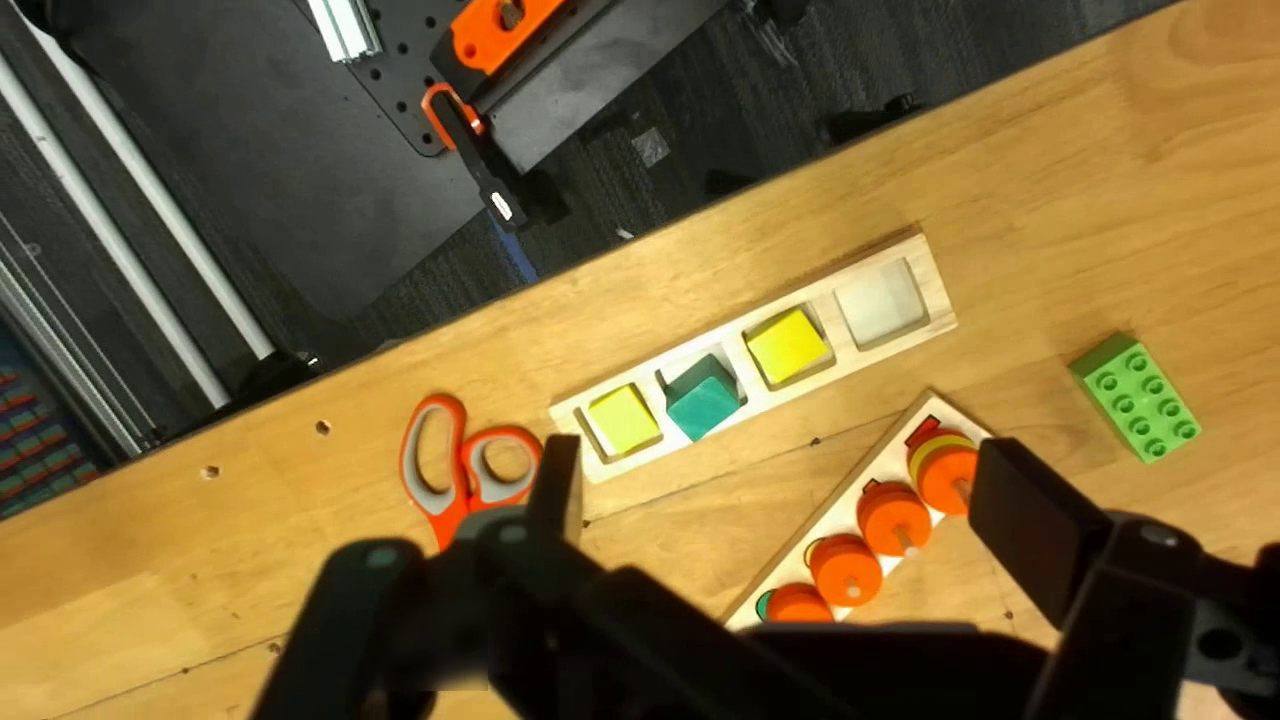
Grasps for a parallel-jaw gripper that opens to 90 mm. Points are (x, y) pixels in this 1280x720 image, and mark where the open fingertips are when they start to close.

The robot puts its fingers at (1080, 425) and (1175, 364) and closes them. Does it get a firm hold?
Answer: Yes

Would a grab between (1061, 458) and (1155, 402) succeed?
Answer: No

